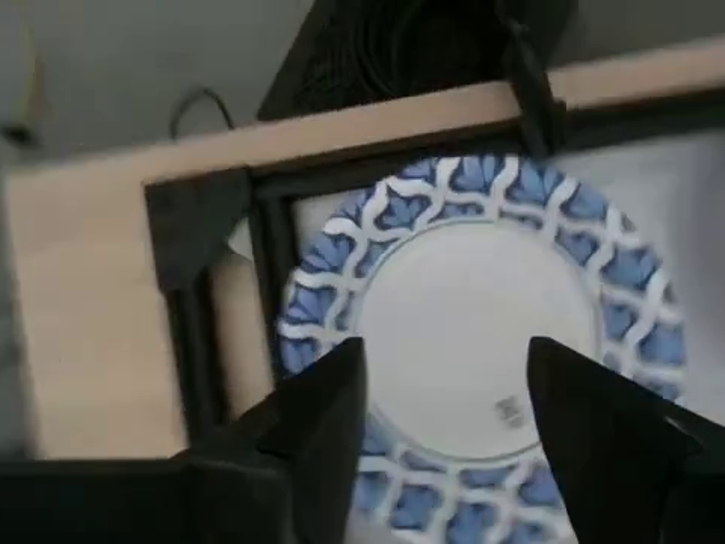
i need the depth for point (428, 77)
Report lengths in cm. 27.7 centimeters.
please estimate depth for point (323, 163)
Report lengths in cm. 27.0 centimeters.
Could you estimate how far point (549, 259) is from the camera? Report lengths in cm. 26.2 centimeters.
Say which is nearer to the lens: point (349, 458) or point (546, 281). Point (349, 458).
What distance is point (209, 242) from the camera at? Report lengths in cm. 27.2 centimeters.
What is the distance between the camera and point (100, 508)? Report lengths in cm. 3.8 centimeters.
